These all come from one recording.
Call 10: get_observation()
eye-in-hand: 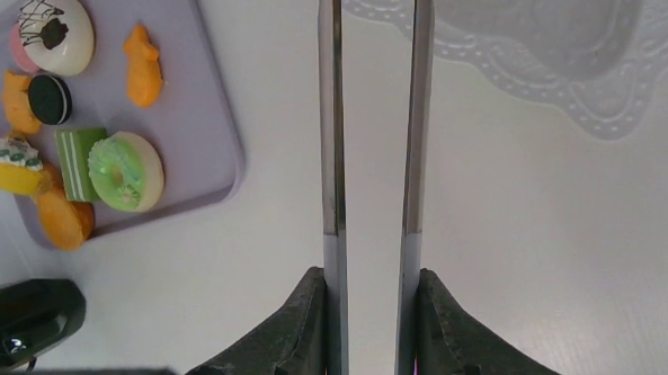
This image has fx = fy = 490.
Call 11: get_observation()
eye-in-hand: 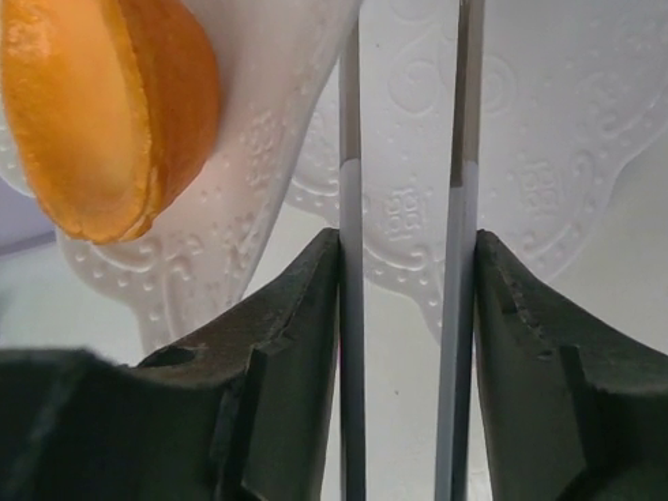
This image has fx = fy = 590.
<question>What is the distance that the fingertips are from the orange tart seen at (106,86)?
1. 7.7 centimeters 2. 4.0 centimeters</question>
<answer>1. 7.7 centimeters</answer>
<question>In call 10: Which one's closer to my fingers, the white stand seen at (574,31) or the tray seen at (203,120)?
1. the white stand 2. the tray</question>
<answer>1. the white stand</answer>
